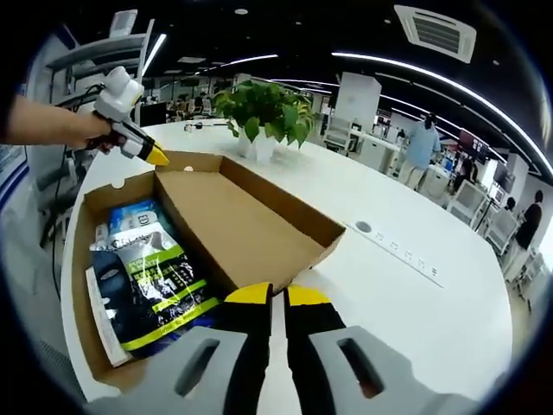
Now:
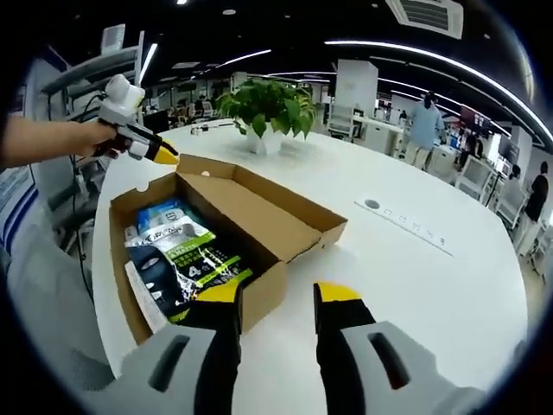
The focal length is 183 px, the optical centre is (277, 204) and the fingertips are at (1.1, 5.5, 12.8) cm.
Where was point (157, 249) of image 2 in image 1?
[119, 258]
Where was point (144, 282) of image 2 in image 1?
[101, 295]
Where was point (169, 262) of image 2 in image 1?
[129, 277]
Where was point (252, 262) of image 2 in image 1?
[219, 289]
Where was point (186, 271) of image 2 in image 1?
[145, 290]
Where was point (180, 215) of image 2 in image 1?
[152, 220]
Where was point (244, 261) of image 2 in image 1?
[209, 288]
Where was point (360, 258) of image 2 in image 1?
[343, 286]
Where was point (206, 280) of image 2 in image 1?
[165, 305]
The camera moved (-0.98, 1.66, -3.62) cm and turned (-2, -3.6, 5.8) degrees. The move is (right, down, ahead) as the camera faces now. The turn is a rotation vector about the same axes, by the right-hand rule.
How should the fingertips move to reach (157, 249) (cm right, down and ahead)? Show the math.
Match in image 1: (119, 258)
Lens distortion: too large to triangulate
Estimated depth ≈ 18.8 cm
Right of the camera ≈ -15.0 cm
Down from the camera ≈ 5.6 cm
From the fingertips = (right, down, depth) - fingertips = (-15.0, 5.6, 18.8) - (1.1, 5.5, 12.8) = (-16.1, 0.1, 6.0) cm
Between the fingers? no
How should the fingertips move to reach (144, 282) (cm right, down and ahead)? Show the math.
Match in image 1: (101, 295)
Lens distortion: too large to triangulate
Estimated depth ≈ 14.4 cm
Right of the camera ≈ -14.2 cm
Down from the camera ≈ 8.4 cm
From the fingertips = (right, down, depth) - fingertips = (-14.2, 8.4, 14.4) - (1.1, 5.5, 12.8) = (-15.3, 2.9, 1.6) cm
Between the fingers? no
